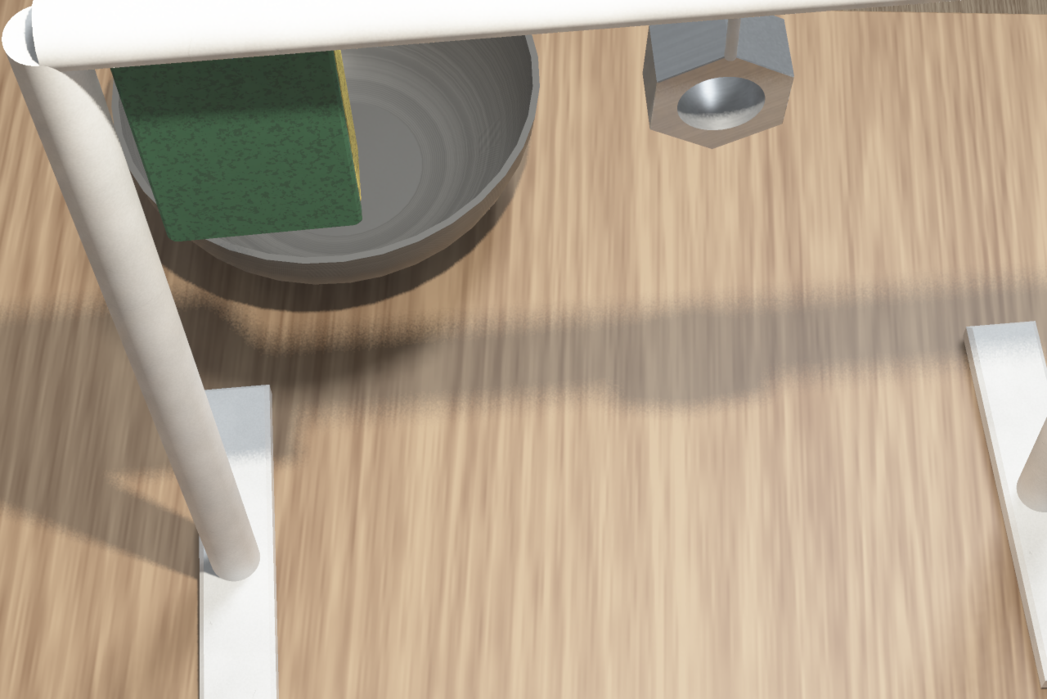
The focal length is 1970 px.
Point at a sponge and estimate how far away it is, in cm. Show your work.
Position in the image: (245, 143)
Endpoints: (140, 155), (355, 135)
Span in the image = √((355 - 140)² + (155 - 135)²) = 216 px
True span ≈ 6.1 cm
Depth = focal length · true span / span in the image = 1970 · 6.1 / 216 = 55.6 cm
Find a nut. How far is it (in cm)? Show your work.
Position in the image: (721, 98)
Endpoints: (644, 89), (793, 78)
Span in the image = √((793 - 644)² + (89 - 78)²) = 149 px
True span ≈ 4.2 cm
Depth = focal length · true span / span in the image = 1970 · 4.2 / 149 = 55.5 cm
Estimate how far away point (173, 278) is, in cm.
87.9
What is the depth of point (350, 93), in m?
0.921
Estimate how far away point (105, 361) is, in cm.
85.9
